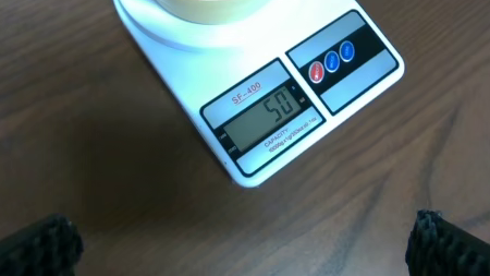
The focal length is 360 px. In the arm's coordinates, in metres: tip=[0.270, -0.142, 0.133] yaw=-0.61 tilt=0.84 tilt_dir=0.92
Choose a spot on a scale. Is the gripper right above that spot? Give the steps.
Scale: pixel (273, 74)
Going straight down, the gripper lands at: (235, 248)
Error right in the image ≈ 0.024 m
Error up in the image ≈ 0.112 m
Image right, in the arm's axes = (cos(yaw), sin(yaw)) = (cos(-0.61), sin(-0.61)) = (0.820, -0.573)
Image up, in the arm's axes = (-sin(yaw), cos(yaw)) = (0.573, 0.820)
Move = error right * image right + error up * image up = 0.024 * (0.820, -0.573) + 0.112 * (0.573, 0.820) = (0.084, 0.078) m
New position = tip + move = (0.270, -0.142) + (0.084, 0.078) = (0.354, -0.064) m
Distance to move = sqrt(0.084^2 + 0.078^2) = 0.115 m
Lined up (within 0.02 m)? 0.115 >= 0.02, so no
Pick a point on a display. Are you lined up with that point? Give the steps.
Display: pixel (277, 108)
Going straight down, the gripper lands at: (235, 248)
Error right in the image ≈ 0.026 m
Error up in the image ≈ 0.088 m
Image right, in the arm's axes = (cos(yaw), sin(yaw)) = (cos(-0.61), sin(-0.61)) = (0.820, -0.573)
Image up, in the arm's axes = (-sin(yaw), cos(yaw)) = (0.573, 0.820)
Move = error right * image right + error up * image up = 0.026 * (0.820, -0.573) + 0.088 * (0.573, 0.820) = (0.072, 0.057) m
New position = tip + move = (0.270, -0.142) + (0.072, 0.057) = (0.342, -0.085) m
Distance to move = sqrt(0.072^2 + 0.057^2) = 0.092 m
Lined up (within 0.02 m)? 0.092 >= 0.02, so no
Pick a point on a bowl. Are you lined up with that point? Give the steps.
Bowl: pixel (211, 10)
Going straight down, the gripper lands at: (235, 248)
Error right in the image ≈ -0.017 m
Error up in the image ≈ 0.133 m
Image right, in the arm's axes = (cos(yaw), sin(yaw)) = (cos(-0.61), sin(-0.61)) = (0.820, -0.573)
Image up, in the arm's axes = (-sin(yaw), cos(yaw)) = (0.573, 0.820)
Move = error right * image right + error up * image up = -0.017 * (0.820, -0.573) + 0.133 * (0.573, 0.820) = (0.062, 0.119) m
New position = tip + move = (0.270, -0.142) + (0.062, 0.119) = (0.332, -0.023) m
Distance to move = sqrt(0.062^2 + 0.119^2) = 0.134 m
Lined up (within 0.02 m)? 0.134 >= 0.02, so no
